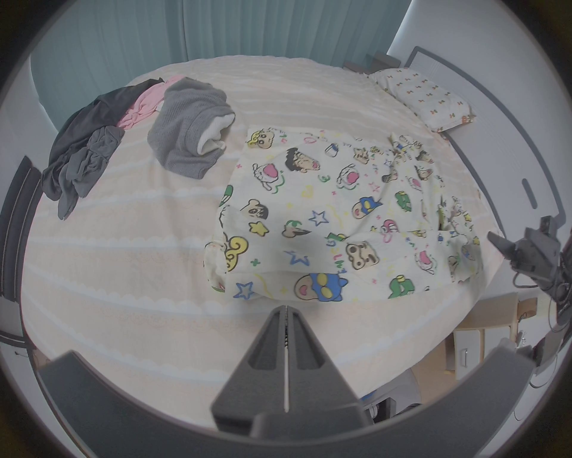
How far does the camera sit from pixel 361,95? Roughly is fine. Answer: Depth: 48 centimeters.
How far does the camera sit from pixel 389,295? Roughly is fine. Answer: Depth: 17 centimeters.
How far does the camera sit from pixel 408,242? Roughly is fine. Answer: Depth: 19 centimeters.
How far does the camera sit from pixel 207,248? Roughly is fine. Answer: Depth: 16 centimeters.
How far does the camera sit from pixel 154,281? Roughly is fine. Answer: Depth: 15 centimeters.
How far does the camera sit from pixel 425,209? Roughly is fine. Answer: Depth: 25 centimeters.
